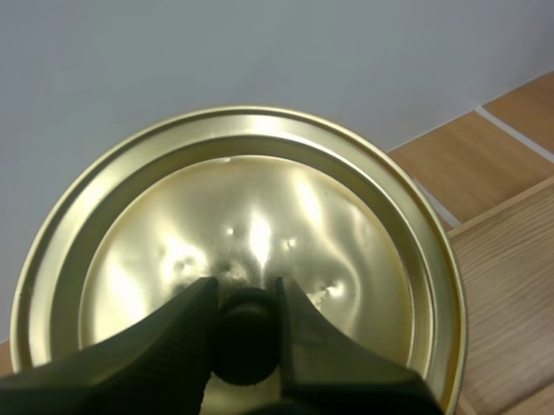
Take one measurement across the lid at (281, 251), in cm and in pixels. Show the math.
Actual size: about 16.5 cm
Endpoints: (41, 228), (456, 269)
Size in the image = sqrt((456 - 41)^2 + (269 - 228)^2) = 417 px
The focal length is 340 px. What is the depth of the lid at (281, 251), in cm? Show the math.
Depth = focal length * actual size / size in the image = 340 * 16.5 / 417 = 13.5 cm
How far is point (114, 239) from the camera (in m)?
0.142
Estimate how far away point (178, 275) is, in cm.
14.0
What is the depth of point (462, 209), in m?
0.406
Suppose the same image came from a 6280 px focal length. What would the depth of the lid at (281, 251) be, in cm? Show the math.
Depth = focal length * actual size / size in the image = 6280 * 16.5 / 417 = 248.5 cm
